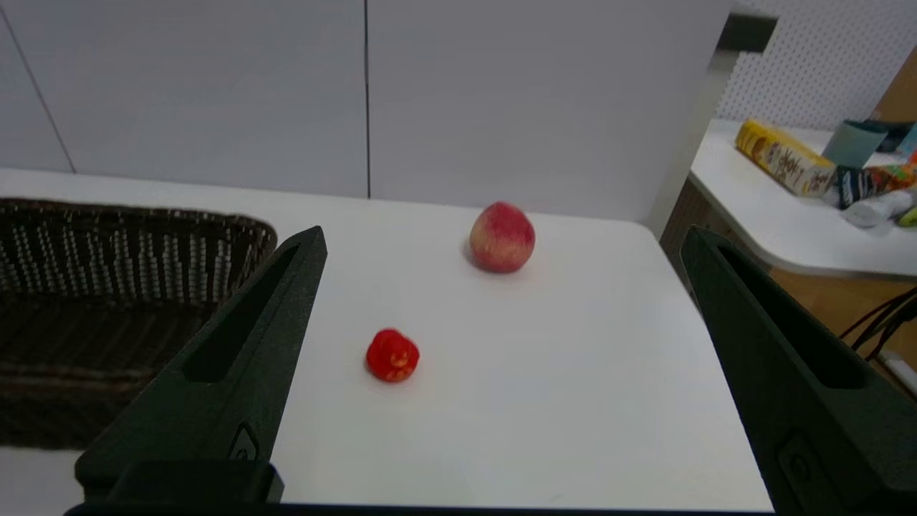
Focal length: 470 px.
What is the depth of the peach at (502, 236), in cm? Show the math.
Actual size ≈ 7.7 cm
Opposite edges: (488, 270), (516, 207)
Size in the image = √((516 − 488)² + (270 − 207)²) = 69 px
Depth = focal length × actual size ÷ size in the image = 470 × 7.7 ÷ 69 = 52.4 cm
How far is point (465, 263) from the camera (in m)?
0.575
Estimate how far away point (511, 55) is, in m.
0.545
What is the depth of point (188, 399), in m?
0.072
